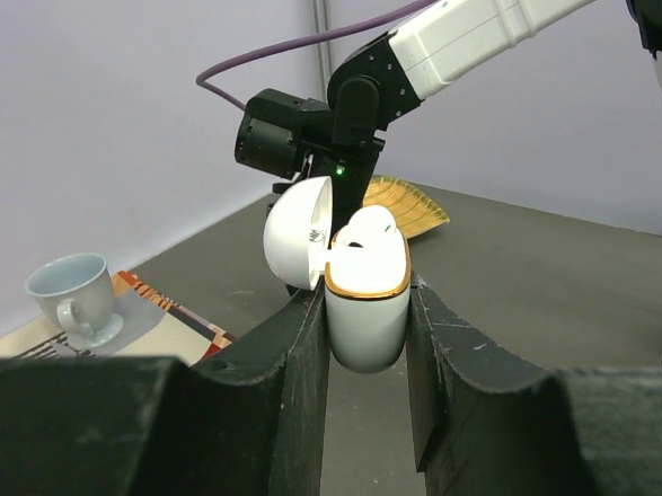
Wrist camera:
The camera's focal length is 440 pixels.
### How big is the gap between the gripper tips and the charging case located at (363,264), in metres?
Right now, the charging case is 0.036 m from the gripper tips.

